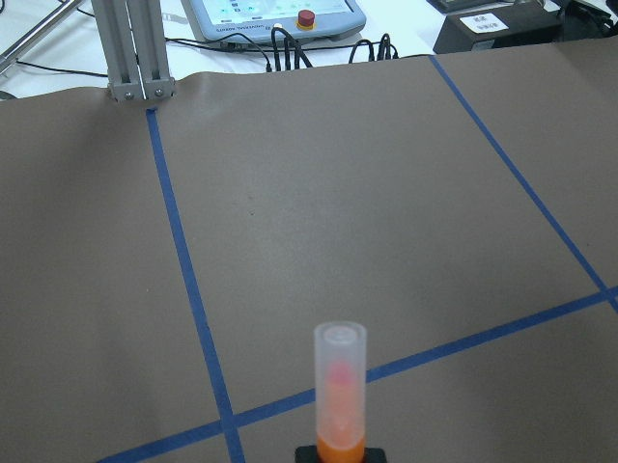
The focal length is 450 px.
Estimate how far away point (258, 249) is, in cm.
43.3
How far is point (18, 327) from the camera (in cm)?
36.1
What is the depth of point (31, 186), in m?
0.44
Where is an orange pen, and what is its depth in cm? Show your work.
Pixel: (340, 340)
Edge pixels: (316, 392), (364, 392)
Size in the image = 364 − 316 = 48 px
Actual size ≈ 1.7 cm
Depth = focal length × actual size / size in the image = 450 × 1.7 / 48 = 15.9 cm
